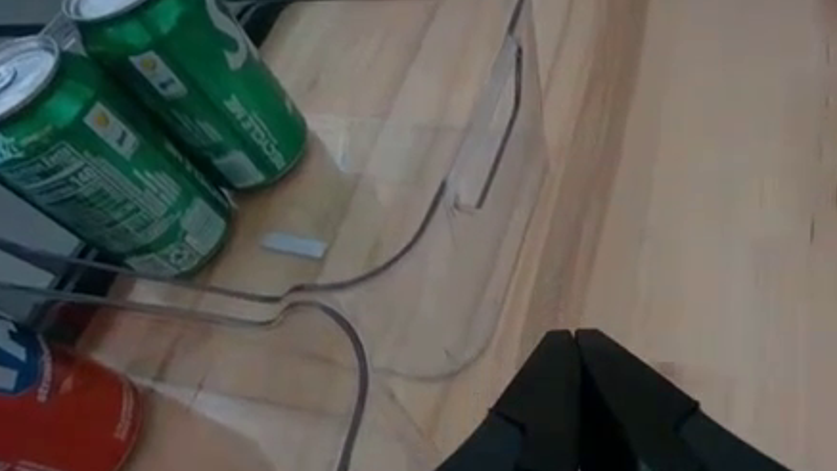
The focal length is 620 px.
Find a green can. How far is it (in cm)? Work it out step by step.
Pixel: (165, 37)
Endpoints: (150, 107), (236, 22)
Size in the image = sqrt((236 - 150)^2 + (107 - 22)^2) = 121 px
Real size ≈ 5.8 cm
Distance = focal length * real size / size in the image = 620 * 5.8 / 121 = 29.7 cm
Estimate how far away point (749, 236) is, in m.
0.28
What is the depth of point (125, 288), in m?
0.35
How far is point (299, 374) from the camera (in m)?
0.30
